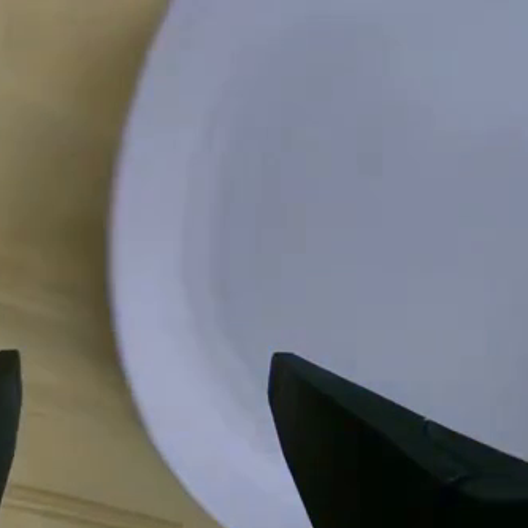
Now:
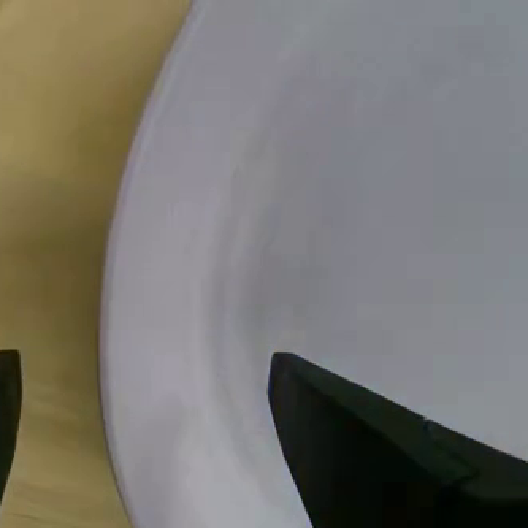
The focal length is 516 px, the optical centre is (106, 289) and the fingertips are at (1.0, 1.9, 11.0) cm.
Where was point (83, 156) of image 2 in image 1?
[85, 98]
